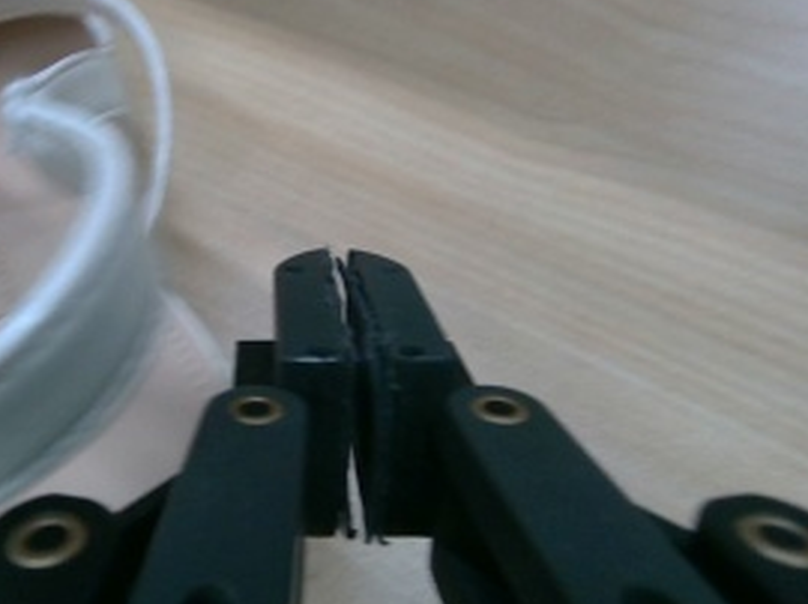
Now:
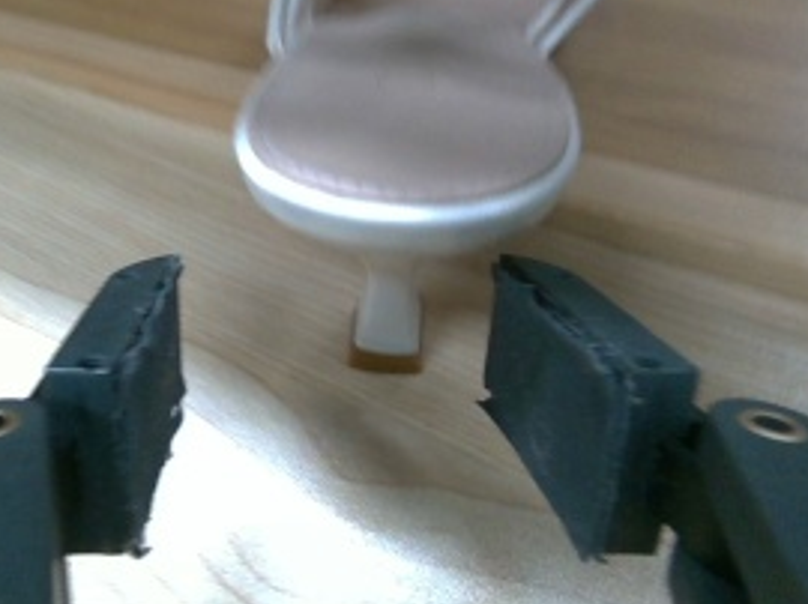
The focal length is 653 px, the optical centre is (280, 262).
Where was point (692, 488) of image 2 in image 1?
on the gripper
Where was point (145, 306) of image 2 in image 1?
on the gripper
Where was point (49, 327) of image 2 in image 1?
out of view
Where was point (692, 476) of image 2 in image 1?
on the gripper
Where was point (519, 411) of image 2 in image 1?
on the gripper
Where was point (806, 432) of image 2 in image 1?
on the gripper
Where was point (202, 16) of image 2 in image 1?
out of view
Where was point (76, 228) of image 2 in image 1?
out of view
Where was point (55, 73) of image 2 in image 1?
out of view
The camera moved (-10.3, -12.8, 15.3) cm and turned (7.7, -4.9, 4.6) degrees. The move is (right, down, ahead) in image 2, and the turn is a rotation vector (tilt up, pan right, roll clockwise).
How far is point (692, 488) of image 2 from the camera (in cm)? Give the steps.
Match in image 1: it moves with the camera, so can't triangulate
Estimated depth ≈ 6.7 cm
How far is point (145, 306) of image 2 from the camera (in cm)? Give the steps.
Match in image 1: it moves with the camera, so can't triangulate
Estimated depth ≈ 8.5 cm
